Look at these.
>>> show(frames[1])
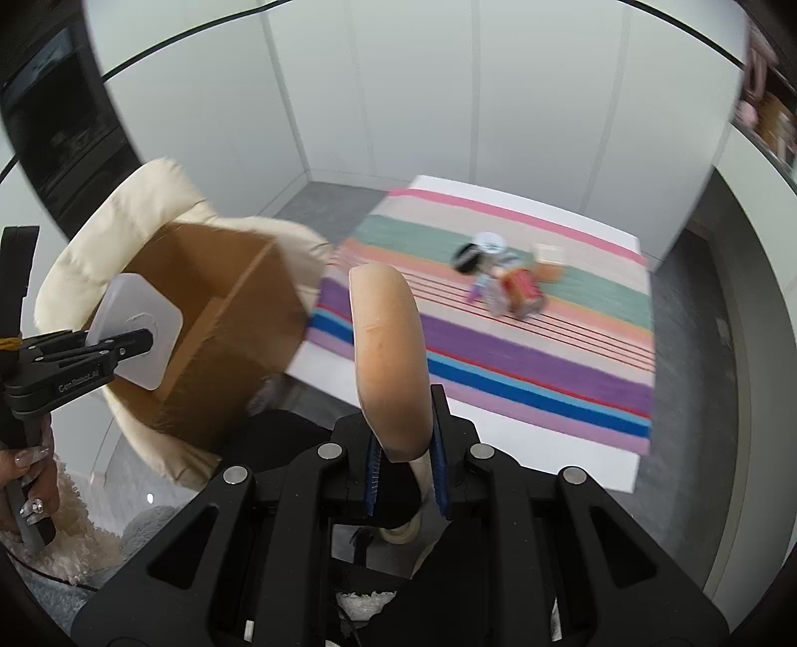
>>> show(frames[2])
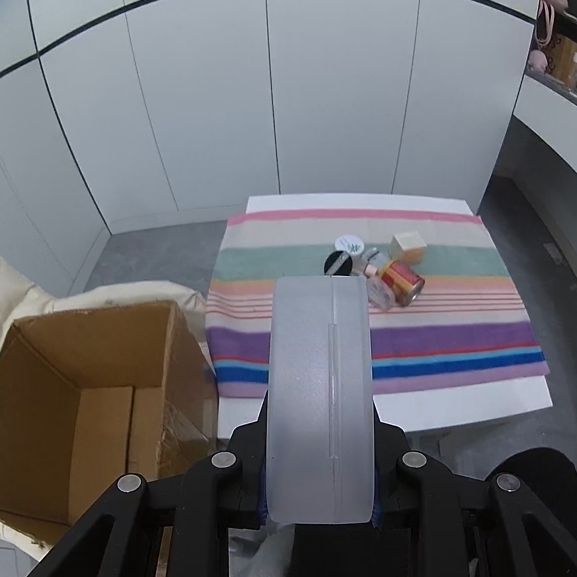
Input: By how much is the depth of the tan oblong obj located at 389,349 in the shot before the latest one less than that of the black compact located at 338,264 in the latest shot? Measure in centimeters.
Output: 47.0 centimeters
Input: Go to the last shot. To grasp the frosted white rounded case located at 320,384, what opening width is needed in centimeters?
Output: Roughly 2.9 centimeters
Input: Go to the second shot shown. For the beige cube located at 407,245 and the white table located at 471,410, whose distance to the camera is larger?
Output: The beige cube
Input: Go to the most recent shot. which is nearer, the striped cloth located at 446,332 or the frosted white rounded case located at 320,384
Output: The frosted white rounded case
